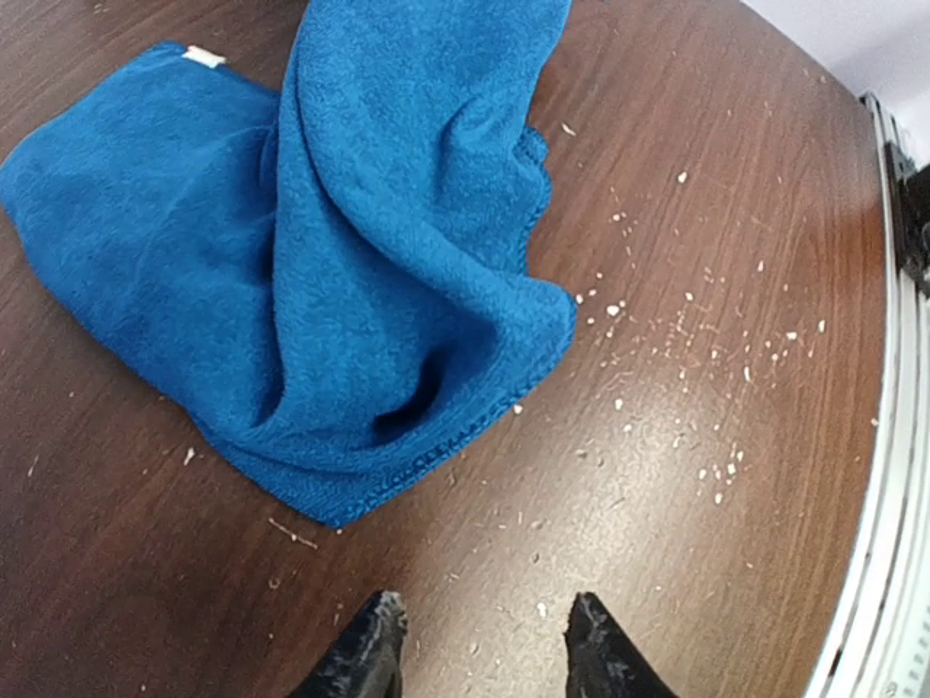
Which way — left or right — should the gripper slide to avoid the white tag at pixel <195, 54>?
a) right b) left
a

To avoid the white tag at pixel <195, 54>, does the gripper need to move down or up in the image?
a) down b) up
a

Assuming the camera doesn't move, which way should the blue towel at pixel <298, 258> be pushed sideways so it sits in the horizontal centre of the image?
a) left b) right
b

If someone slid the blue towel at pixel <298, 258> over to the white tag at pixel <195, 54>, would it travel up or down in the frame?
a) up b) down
a

